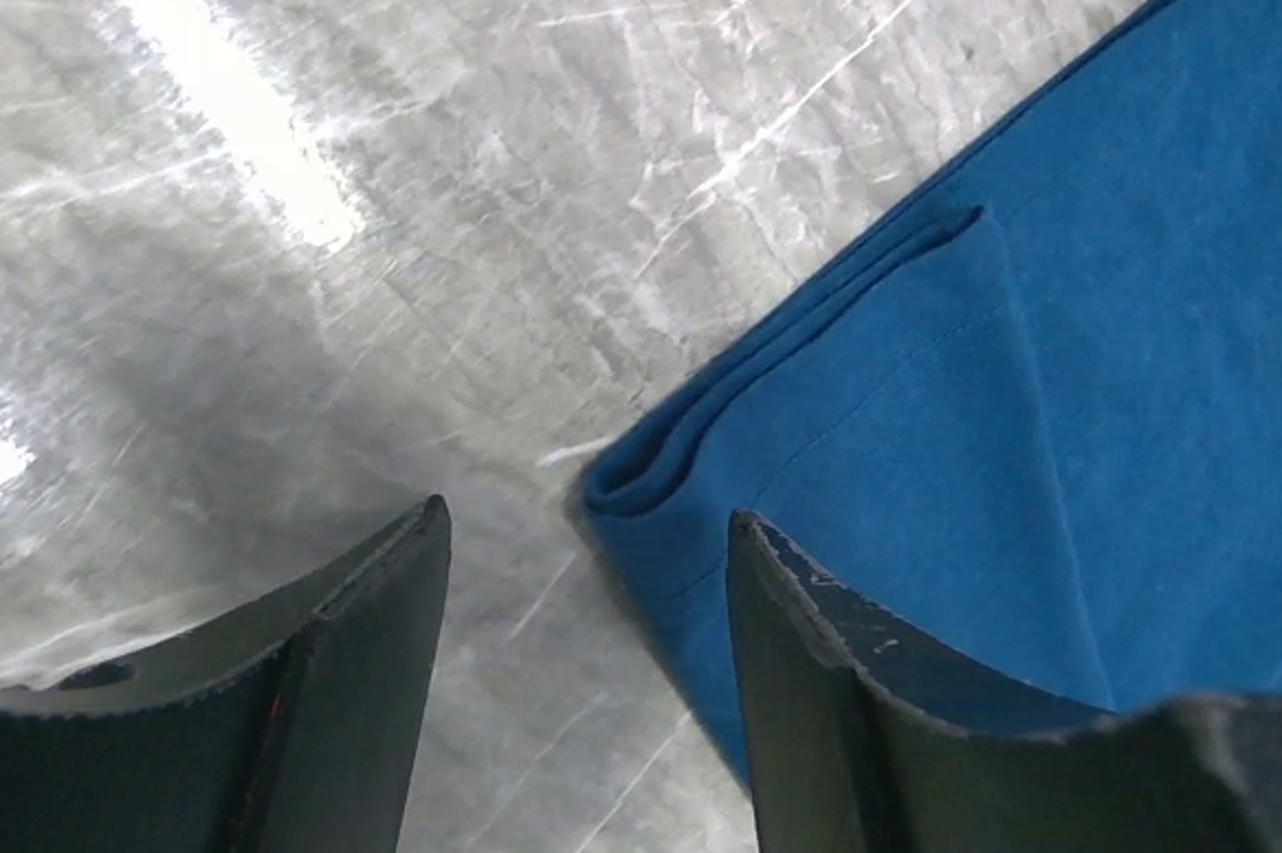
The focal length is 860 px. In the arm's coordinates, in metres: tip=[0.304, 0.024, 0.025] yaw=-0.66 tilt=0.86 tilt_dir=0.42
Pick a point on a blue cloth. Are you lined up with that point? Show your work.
Blue cloth: at (1034, 416)
Where the gripper would land, going straight down: (551, 507)
Error right in the image ≈ 0.122 m
Error up in the image ≈ 0.011 m
Image right, in the arm's axes = (cos(yaw), sin(yaw)) = (cos(-0.66), sin(-0.66)) = (0.790, -0.613)
Image up, in the arm's axes = (-sin(yaw), cos(yaw)) = (0.613, 0.790)
Move = error right × image right + error up × image up = 0.122 × (0.790, -0.613) + 0.011 × (0.613, 0.790) = (0.103, -0.066) m
Target = tip + move = (0.304, 0.024) + (0.103, -0.066) = (0.407, -0.042) m
Distance to move = √(0.103² + (-0.066)²) = 0.122 m
Lined up (within 0.02 m)? 0.122 ≥ 0.02, so no
